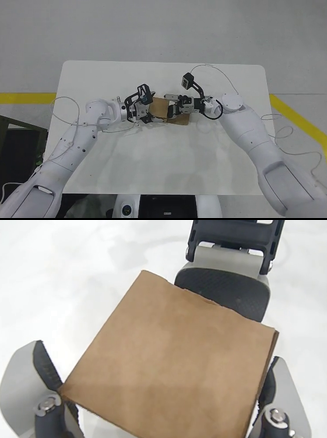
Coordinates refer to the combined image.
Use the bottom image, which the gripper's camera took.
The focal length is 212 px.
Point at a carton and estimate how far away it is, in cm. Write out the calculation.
Position in the image: (169, 375)
Endpoints: (96, 335), (253, 407)
Apparent size = √((253 - 96)² + (407 - 335)²) = 173 px
True size ≈ 8.0 cm
Depth = focal length · true size / apparent size = 212 · 8.0 / 173 = 9.8 cm
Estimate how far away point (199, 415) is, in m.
0.09
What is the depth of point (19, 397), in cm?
7.8
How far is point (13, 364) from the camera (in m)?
0.09
